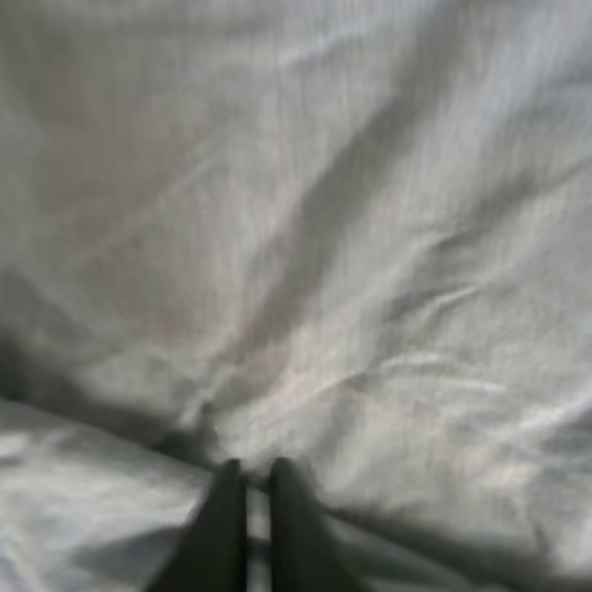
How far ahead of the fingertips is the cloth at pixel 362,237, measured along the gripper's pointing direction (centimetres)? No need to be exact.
Still 3 centimetres.
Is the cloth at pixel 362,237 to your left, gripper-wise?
no
